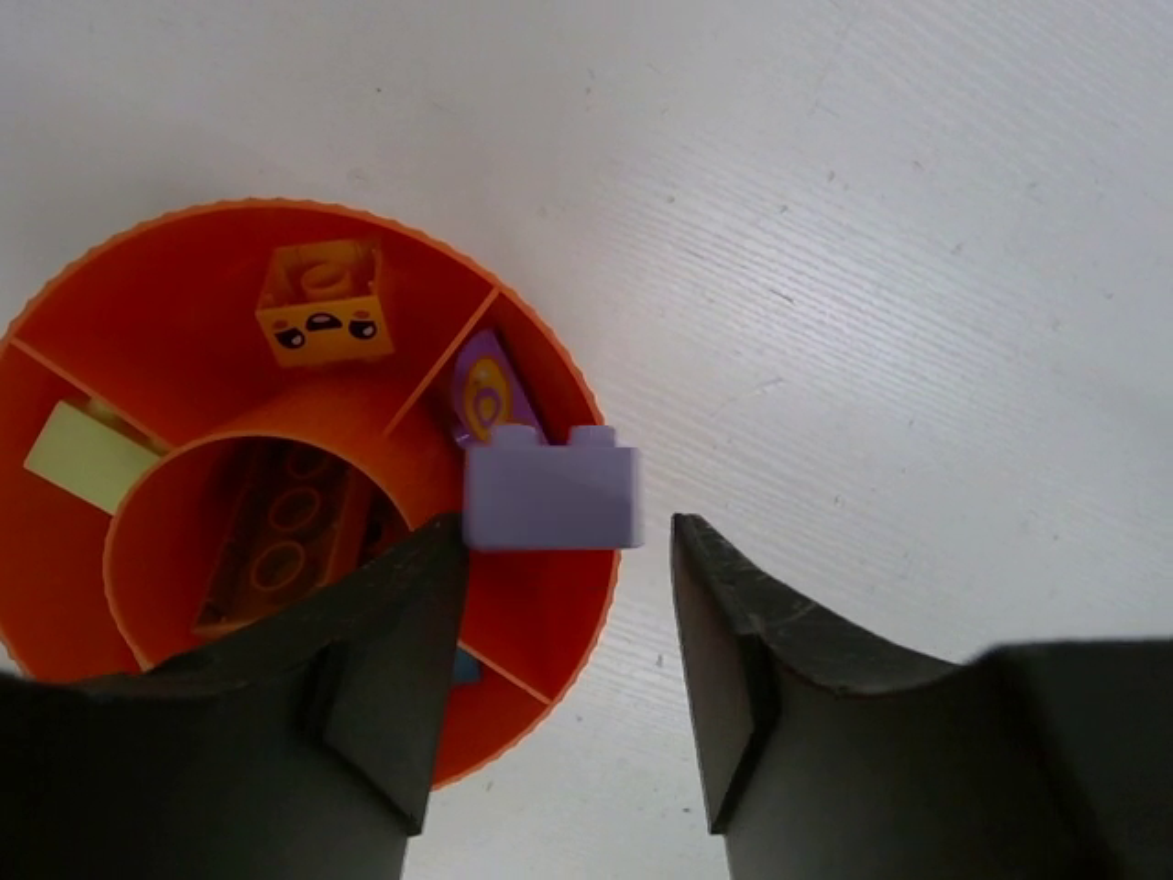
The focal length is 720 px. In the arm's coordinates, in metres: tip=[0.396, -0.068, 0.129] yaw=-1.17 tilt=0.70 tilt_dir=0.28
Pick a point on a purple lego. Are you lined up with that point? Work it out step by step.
Purple lego: at (550, 492)
Going straight down, the gripper lands at: (543, 435)
Error right in the picture ≈ -0.003 m
Error up in the picture ≈ 0.012 m (measured in the arm's xy plane; from this camera angle, the point appears below the landing spot)
Picture right, in the arm's axes = (cos(yaw), sin(yaw)) = (cos(-1.17), sin(-1.17)) = (0.390, -0.921)
Picture up, in the arm's axes = (-sin(yaw), cos(yaw)) = (0.921, 0.390)
Move = error right × picture right + error up × picture up = -0.003 × (0.390, -0.921) + 0.012 × (0.921, 0.390) = (0.010, 0.007) m
Goal = tip + move = (0.396, -0.068) + (0.010, 0.007) = (0.406, -0.061) m
Length of the move = √(0.010² + 0.007²) = 0.012 m
Lined up (within 0.02 m)? 0.012 < 0.02, so yes
